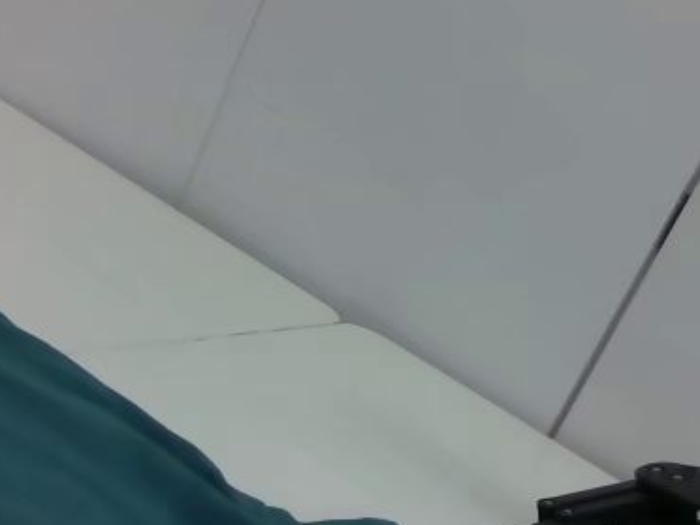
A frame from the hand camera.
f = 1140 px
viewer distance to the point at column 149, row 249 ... 88.0 centimeters
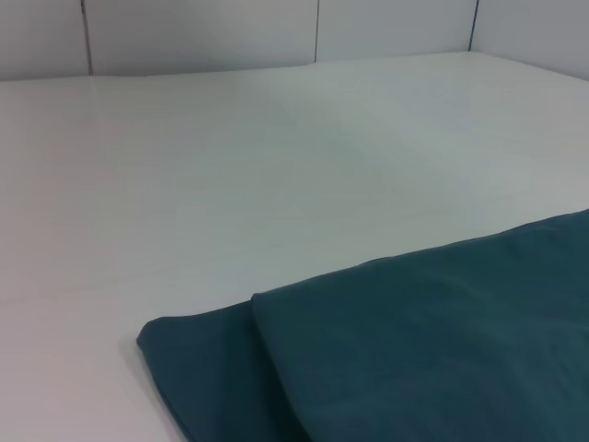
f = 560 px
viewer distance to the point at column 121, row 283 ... 38.3 centimeters
